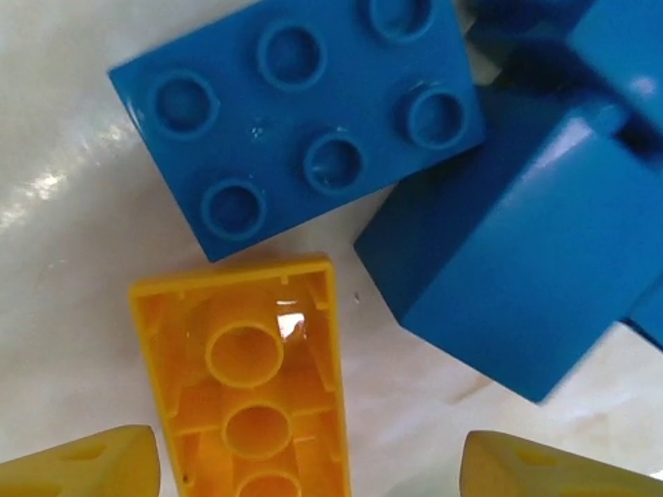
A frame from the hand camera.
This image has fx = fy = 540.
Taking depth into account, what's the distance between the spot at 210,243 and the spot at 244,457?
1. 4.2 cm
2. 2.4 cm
1

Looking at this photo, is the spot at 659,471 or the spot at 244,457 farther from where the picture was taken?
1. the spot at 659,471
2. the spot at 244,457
1

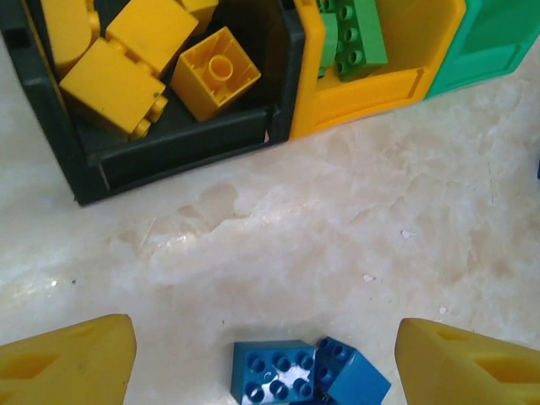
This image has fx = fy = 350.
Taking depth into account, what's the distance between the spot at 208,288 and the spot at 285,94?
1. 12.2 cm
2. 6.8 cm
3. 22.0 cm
1

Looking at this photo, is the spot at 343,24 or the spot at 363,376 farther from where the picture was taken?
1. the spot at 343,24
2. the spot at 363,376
1

